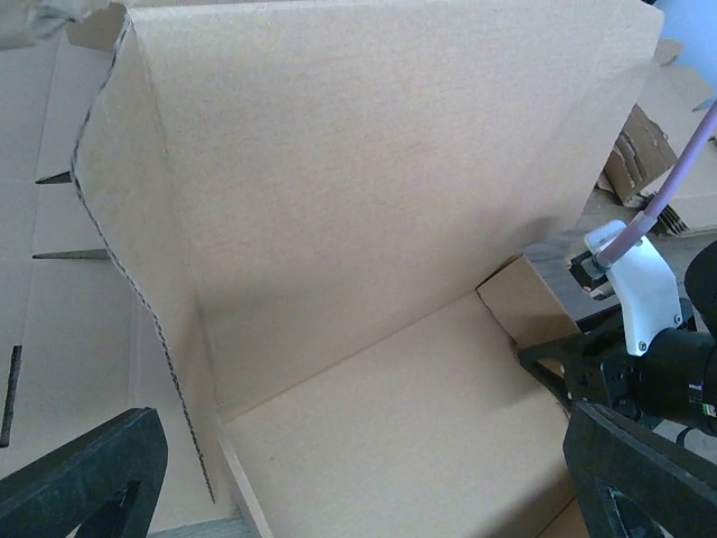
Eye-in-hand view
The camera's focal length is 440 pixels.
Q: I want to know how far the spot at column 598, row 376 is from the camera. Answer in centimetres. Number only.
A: 26.9
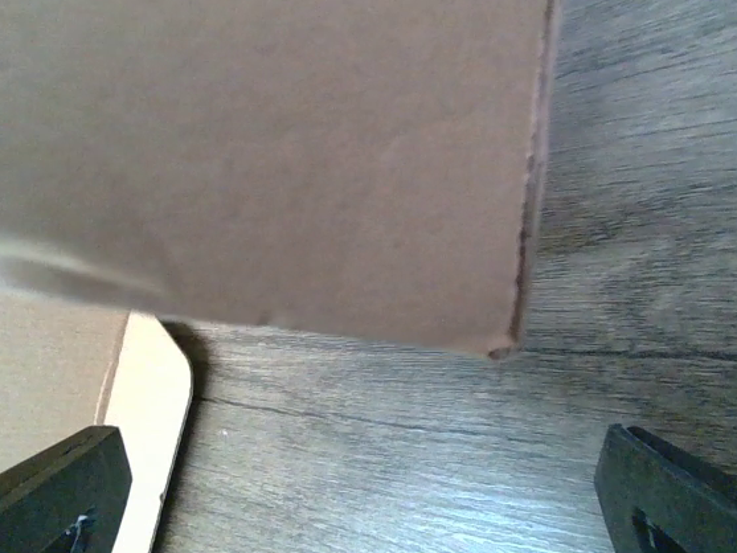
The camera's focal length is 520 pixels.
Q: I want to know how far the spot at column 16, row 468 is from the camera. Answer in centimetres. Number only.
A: 7.3
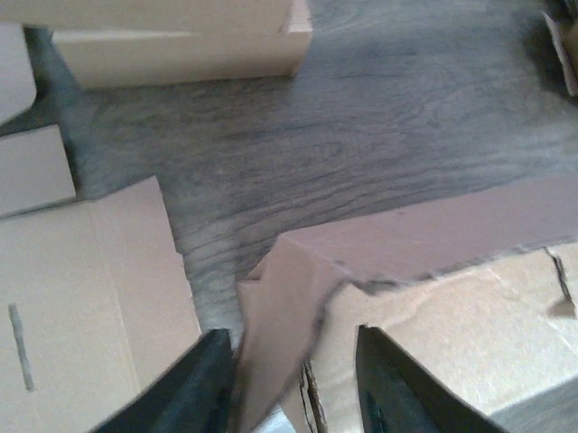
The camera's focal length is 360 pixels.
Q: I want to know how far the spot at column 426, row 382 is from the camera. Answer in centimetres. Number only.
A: 6.3
